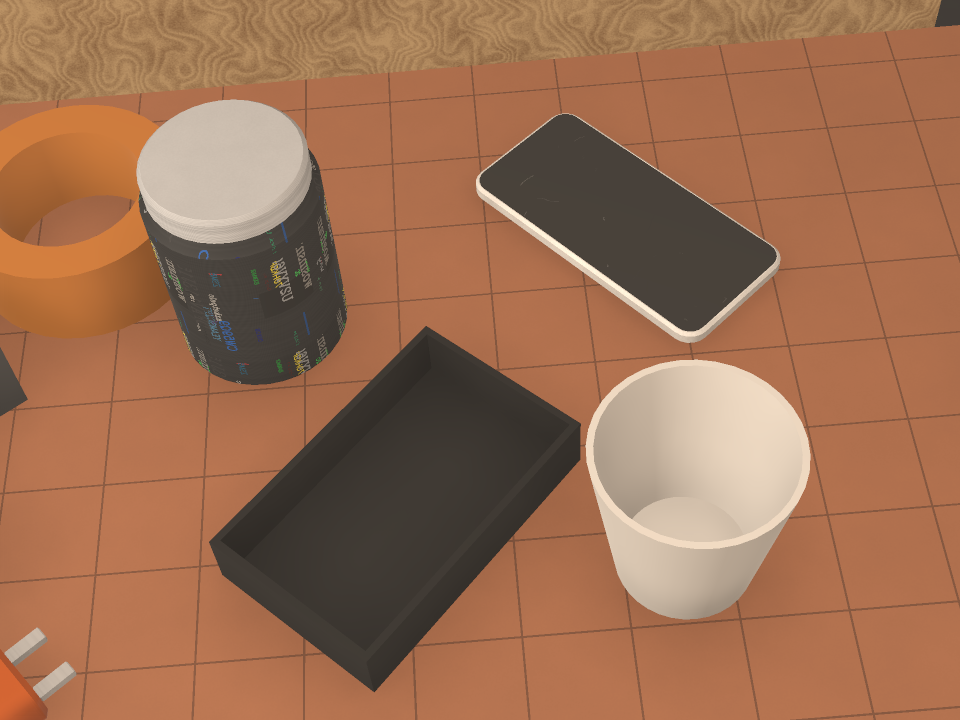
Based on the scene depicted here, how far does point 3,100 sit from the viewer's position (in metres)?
1.320

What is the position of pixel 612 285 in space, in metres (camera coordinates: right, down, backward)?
(0.066, -0.037, -0.745)

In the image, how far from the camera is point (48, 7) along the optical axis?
1.240 meters

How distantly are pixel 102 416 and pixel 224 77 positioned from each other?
65.4 centimetres

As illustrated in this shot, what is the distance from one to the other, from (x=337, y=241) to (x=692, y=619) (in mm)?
275

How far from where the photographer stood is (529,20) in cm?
128.5

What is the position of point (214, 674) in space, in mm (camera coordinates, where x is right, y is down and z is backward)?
(-114, 135, -642)

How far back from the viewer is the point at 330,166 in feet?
2.662

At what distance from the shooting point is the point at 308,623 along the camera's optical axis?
628 mm

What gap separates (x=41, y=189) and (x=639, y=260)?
31.5cm

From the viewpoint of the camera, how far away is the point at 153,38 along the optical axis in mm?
1274

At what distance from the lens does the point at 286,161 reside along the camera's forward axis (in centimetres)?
64.9

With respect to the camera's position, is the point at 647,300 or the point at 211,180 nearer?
the point at 211,180

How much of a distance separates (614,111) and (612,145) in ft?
0.113

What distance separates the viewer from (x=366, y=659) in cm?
61.0

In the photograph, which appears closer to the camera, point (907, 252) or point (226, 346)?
point (226, 346)

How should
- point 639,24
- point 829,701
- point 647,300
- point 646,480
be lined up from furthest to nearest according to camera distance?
point 639,24, point 647,300, point 646,480, point 829,701
